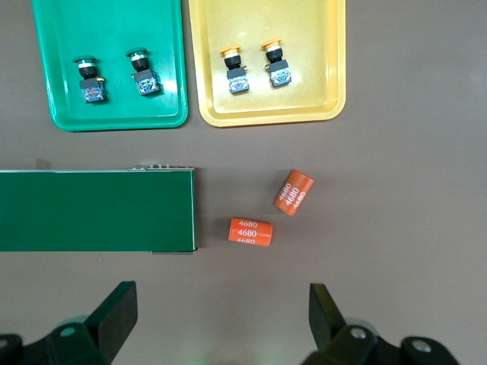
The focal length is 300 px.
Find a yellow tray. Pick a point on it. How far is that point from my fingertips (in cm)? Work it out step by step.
Where the fingertips would meet: pixel (226, 290), depth ≈ 16.4 cm
Yellow tray: pixel (310, 26), depth ≈ 52.7 cm
Forward = object depth - fingertip depth = 52.7 - 16.4 = 36.3 cm
Right of the fingertips ≈ 12.7 cm
Down from the fingertips ≈ -34.4 cm
Distance = √(forward² + right² + down²) = √(36.3² + 12.7² + (-34.4)²) = 51.6 cm
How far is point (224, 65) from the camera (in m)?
0.542
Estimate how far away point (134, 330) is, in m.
0.649
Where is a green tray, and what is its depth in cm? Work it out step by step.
Location: (100, 28)
Opposite edges: (43, 66), (183, 60)
Size in pixels = √((183 - 43)² + (66 - 60)²) = 140 px
Real size ≈ 25.2 cm
Depth = focal length · real size / size in pixels = 300 · 25.2 / 140 = 54.0 cm
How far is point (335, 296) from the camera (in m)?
0.634
